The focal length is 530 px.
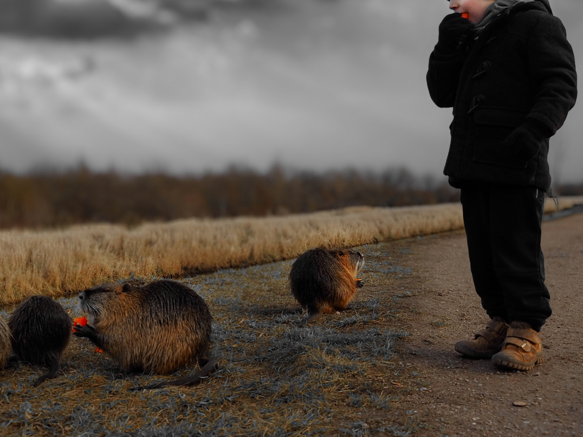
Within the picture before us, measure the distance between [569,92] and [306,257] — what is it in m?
3.01

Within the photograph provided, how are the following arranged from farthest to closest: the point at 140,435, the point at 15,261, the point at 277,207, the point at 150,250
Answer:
1. the point at 277,207
2. the point at 150,250
3. the point at 15,261
4. the point at 140,435

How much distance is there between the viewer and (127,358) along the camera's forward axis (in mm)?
4253

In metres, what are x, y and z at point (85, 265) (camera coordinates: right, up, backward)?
(-2.78, -0.64, -6.96)

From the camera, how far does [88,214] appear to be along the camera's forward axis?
1856 inches

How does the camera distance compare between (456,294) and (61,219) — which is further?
(61,219)

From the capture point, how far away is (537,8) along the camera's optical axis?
428cm

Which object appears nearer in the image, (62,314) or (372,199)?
(62,314)

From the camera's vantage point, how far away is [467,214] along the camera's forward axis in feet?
15.0

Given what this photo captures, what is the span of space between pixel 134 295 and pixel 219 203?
45.0 m

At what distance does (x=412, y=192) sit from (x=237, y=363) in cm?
826

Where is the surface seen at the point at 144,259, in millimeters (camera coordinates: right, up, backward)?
(-2168, -603, -7661)

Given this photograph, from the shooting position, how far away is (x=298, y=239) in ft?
25.9

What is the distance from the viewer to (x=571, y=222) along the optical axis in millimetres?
20474

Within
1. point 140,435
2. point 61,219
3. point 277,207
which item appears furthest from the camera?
point 61,219

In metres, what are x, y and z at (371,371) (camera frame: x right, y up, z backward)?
(0.64, -1.22, -4.21)

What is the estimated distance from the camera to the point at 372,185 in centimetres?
1200

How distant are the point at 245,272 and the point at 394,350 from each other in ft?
11.6

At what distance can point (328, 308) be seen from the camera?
585 centimetres

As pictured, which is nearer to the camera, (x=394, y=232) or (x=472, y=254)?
(x=472, y=254)

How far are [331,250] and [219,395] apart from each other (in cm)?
274

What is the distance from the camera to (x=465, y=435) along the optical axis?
10.5 ft

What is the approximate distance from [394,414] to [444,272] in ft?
15.6
